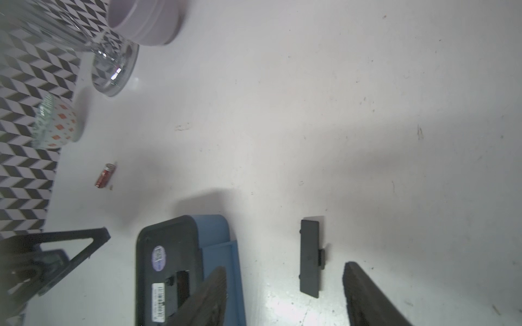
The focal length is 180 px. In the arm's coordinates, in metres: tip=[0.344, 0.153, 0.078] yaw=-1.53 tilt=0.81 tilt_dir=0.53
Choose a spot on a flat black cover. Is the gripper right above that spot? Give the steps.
Flat black cover: pixel (310, 258)
Where the gripper would land: (302, 250)
Offset right in the image ≈ 0.007 m
Offset up in the image ≈ -0.005 m
Image right, in the arm's axes = (cos(yaw), sin(yaw)) = (cos(-1.53), sin(-1.53)) = (0.041, -0.999)
Image up, in the arm's axes = (-sin(yaw), cos(yaw)) = (0.999, 0.041)
Move = offset right × image right + offset up × image up = 0.007 × (0.041, -0.999) + (-0.005) × (0.999, 0.041) = (-0.005, -0.007) m
Target = tip + move = (0.344, 0.153) + (-0.005, -0.007) = (0.339, 0.146) m
Length of the move = √((-0.005)² + (-0.007)²) = 0.009 m
Lined up (within 0.02 m)? 0.009 < 0.02, so yes
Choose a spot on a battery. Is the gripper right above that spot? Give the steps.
Battery: pixel (105, 175)
Where the gripper would land: (302, 250)
Offset right in the image ≈ -0.341 m
Offset up in the image ≈ 0.086 m
Image right, in the arm's axes = (cos(yaw), sin(yaw)) = (cos(-1.53), sin(-1.53)) = (0.041, -0.999)
Image up, in the arm's axes = (-sin(yaw), cos(yaw)) = (0.999, 0.041)
Move = offset right × image right + offset up × image up = -0.341 × (0.041, -0.999) + 0.086 × (0.999, 0.041) = (0.072, 0.344) m
Target = tip + move = (0.344, 0.153) + (0.072, 0.344) = (0.416, 0.497) m
Length of the move = √(0.072² + 0.344²) = 0.351 m
Lined up (within 0.02 m)? 0.351 ≥ 0.02, so no
